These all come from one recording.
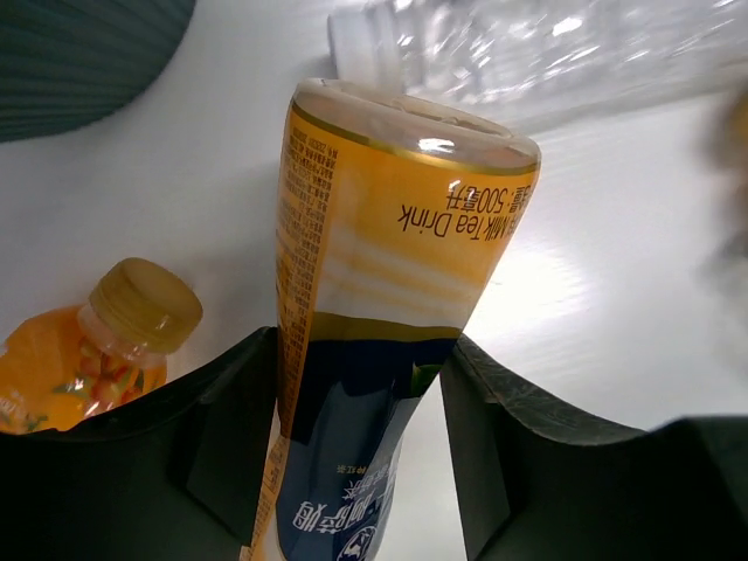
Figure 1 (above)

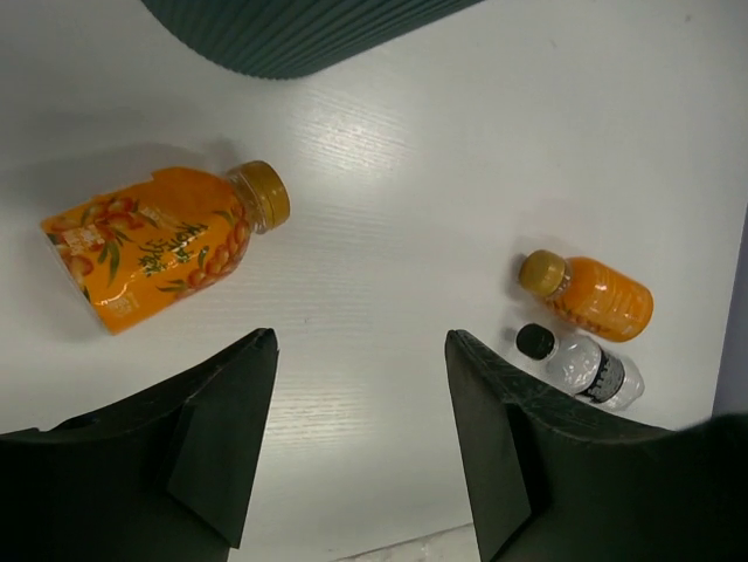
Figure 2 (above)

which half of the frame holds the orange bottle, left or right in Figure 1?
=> left
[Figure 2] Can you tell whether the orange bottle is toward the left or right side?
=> right
